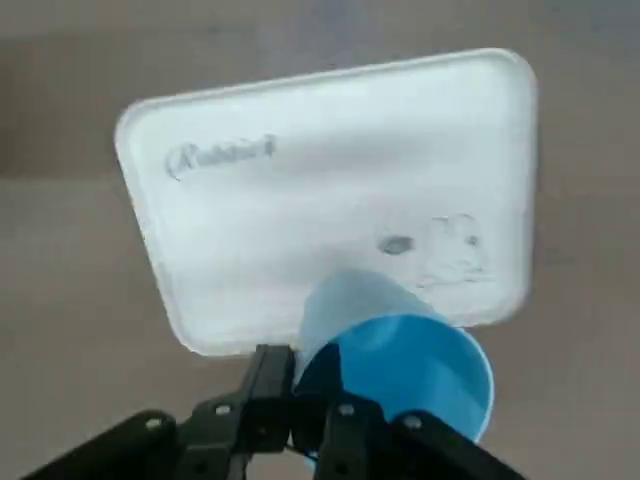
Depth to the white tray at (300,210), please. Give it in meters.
0.316 meters

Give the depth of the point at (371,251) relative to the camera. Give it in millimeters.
329 millimeters

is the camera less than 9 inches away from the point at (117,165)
nope

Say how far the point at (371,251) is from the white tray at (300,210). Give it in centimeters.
7.0 centimeters

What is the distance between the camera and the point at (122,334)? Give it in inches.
14.0 inches

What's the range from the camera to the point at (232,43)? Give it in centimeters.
27.6 centimeters

